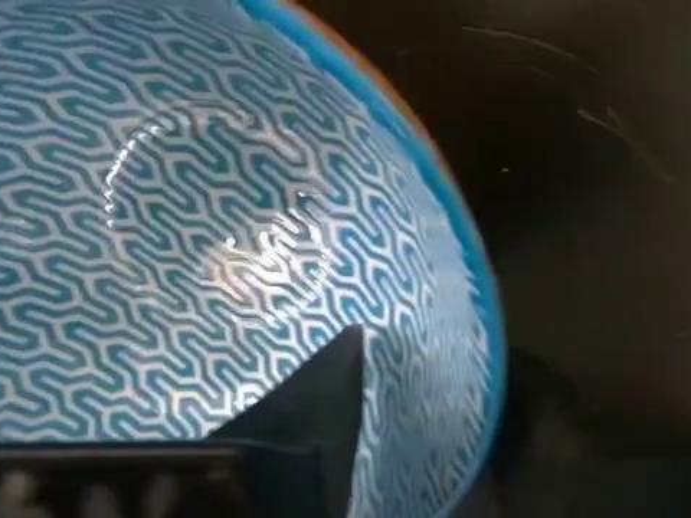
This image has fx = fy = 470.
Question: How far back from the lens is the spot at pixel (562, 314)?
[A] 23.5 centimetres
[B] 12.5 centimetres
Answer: B

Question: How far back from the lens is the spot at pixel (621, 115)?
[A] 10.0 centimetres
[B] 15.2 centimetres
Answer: A

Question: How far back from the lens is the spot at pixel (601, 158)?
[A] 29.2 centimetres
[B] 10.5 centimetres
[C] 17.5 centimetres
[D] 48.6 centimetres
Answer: B

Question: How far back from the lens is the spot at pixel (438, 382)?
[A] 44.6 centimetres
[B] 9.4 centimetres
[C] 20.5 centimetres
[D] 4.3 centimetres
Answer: B

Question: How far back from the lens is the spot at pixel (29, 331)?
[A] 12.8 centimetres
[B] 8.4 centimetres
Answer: A

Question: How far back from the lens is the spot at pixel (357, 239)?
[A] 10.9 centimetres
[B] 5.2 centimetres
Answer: A

